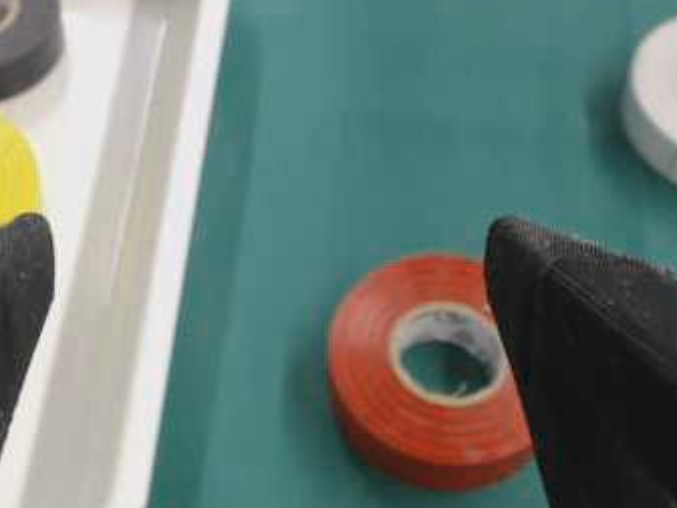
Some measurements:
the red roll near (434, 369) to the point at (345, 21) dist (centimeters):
16
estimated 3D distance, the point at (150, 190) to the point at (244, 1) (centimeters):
11
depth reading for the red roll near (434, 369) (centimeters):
41
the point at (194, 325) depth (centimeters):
42
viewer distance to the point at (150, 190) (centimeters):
43
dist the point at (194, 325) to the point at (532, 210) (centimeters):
13
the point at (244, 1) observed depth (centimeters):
50
